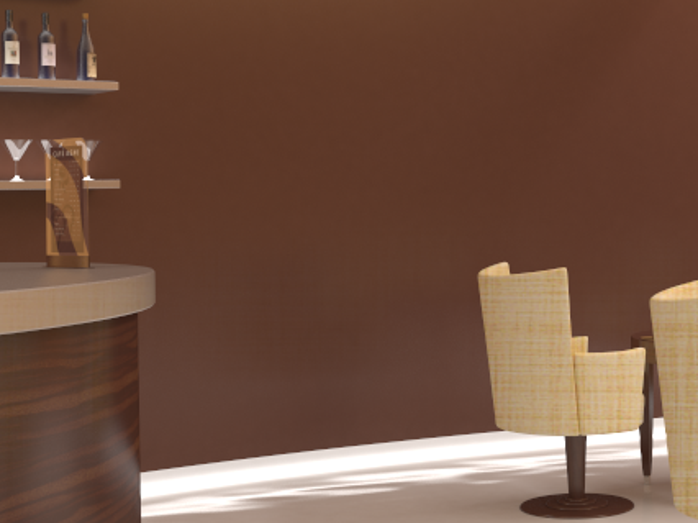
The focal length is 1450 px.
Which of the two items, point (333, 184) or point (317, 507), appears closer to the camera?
point (317, 507)

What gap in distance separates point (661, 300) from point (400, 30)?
11.1 feet

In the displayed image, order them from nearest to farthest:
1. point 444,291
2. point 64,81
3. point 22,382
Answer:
point 22,382 → point 64,81 → point 444,291

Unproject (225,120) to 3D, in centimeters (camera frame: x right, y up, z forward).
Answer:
(-57, 66, 692)

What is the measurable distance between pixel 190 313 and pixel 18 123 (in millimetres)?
1164

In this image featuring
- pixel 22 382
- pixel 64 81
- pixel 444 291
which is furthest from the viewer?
pixel 444 291

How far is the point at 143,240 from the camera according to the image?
266 inches

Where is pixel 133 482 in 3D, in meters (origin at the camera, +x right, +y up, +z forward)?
(-0.60, -0.62, 4.27)

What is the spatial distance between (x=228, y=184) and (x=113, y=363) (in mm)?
2943

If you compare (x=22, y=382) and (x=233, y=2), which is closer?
(x=22, y=382)

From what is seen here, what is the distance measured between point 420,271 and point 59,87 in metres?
2.06

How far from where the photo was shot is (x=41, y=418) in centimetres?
370

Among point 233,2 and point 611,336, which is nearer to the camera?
point 233,2

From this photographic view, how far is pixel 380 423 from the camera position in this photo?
7294 millimetres

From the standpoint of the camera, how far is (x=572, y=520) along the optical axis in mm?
5825

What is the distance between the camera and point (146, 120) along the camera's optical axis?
22.1ft

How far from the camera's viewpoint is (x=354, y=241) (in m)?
7.21

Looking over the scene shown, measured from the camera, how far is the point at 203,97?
270 inches

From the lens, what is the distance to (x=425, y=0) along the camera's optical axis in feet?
24.0

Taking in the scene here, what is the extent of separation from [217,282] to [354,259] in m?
0.71

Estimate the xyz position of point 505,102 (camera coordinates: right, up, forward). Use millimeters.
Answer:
(806, 822, 7463)

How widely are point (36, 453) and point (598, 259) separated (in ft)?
14.7

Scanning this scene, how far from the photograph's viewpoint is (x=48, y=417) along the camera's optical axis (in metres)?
3.73
